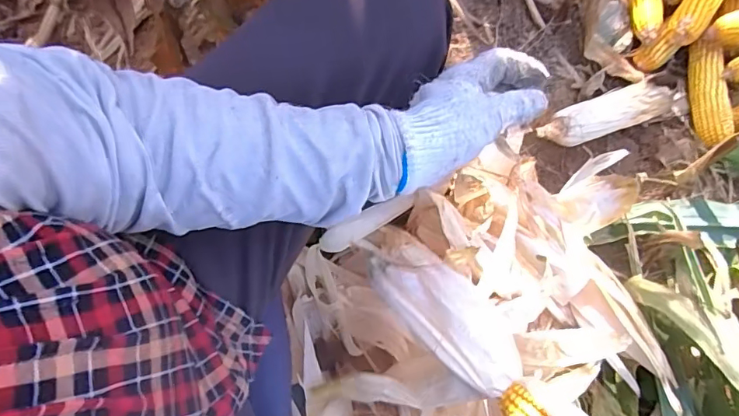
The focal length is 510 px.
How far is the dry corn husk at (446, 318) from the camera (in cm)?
54.0
